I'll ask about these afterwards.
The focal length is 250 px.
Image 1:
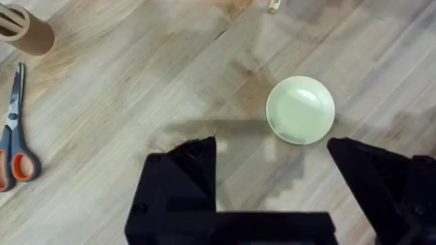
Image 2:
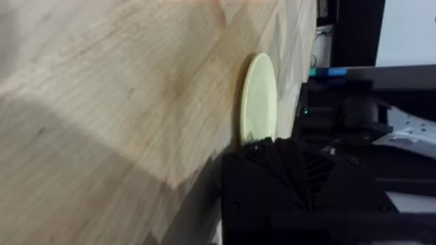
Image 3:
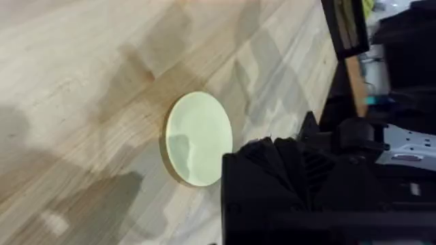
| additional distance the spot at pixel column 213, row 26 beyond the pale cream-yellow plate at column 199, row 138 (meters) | 0.047 |
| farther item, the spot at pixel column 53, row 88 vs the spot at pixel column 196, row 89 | spot at pixel column 196, row 89 |
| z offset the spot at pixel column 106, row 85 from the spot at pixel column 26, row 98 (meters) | 0.046 |
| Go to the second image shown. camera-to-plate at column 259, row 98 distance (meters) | 0.205 |
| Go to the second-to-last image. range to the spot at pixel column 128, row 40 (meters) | 0.089 |
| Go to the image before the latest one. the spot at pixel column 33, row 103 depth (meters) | 0.061 |
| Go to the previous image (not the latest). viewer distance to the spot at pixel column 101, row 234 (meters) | 0.082 |
